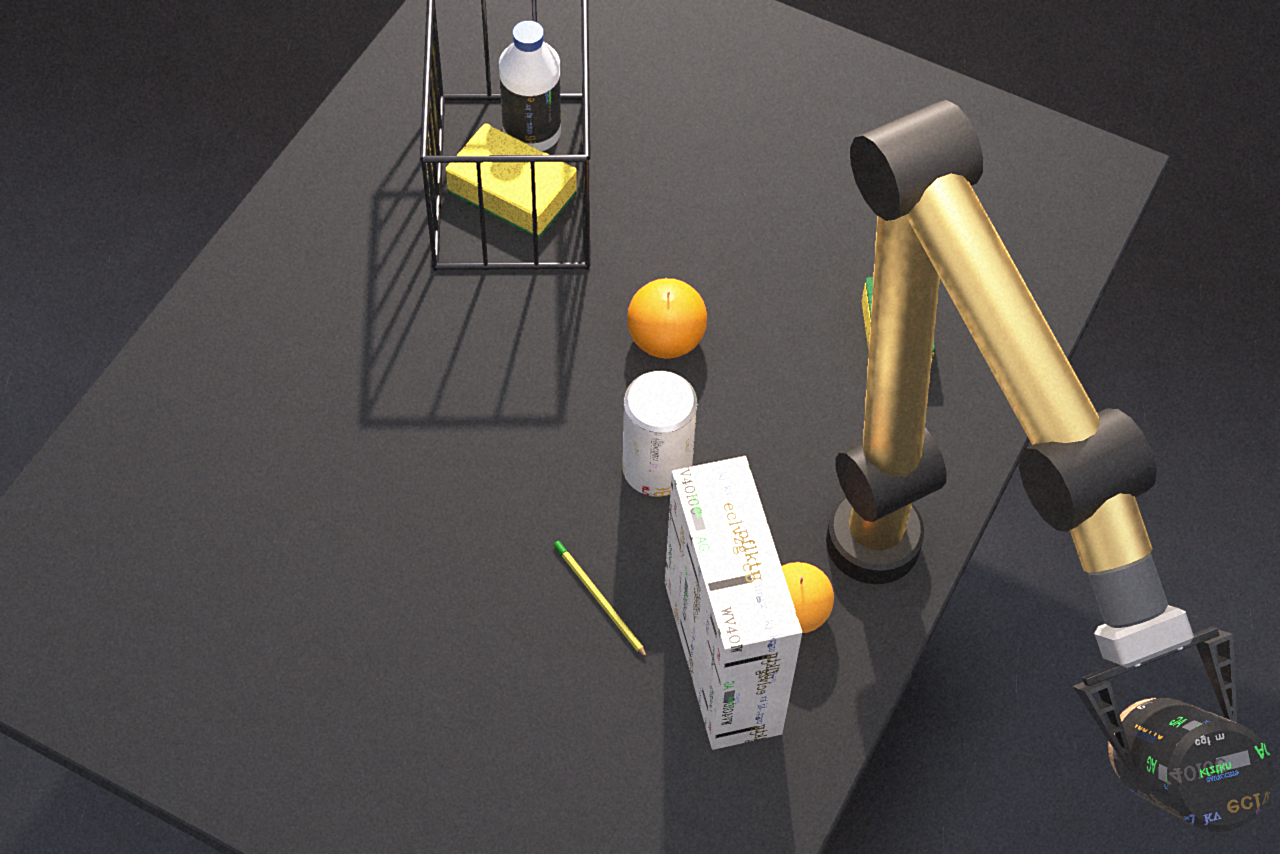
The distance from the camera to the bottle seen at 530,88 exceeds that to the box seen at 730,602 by 0.42 m.
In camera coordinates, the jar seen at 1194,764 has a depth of 1.42 m.
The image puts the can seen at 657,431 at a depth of 1.80 m.
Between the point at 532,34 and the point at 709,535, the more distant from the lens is the point at 532,34.
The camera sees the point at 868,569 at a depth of 1.83 m.
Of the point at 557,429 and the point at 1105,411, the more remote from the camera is the point at 557,429.
